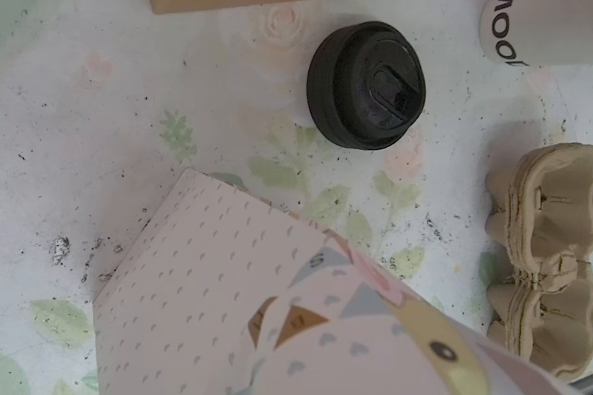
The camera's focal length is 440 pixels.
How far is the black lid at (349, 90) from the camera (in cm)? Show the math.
Actual size ≈ 9.0 cm
Opposite edges: (308, 101), (422, 73)
Size in the image = √((422 - 308)² + (101 - 73)²) = 117 px
Depth = focal length · actual size / size in the image = 440 · 9.0 / 117 = 33.8 cm
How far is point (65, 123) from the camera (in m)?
0.279
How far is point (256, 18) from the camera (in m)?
0.318
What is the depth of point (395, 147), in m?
0.383
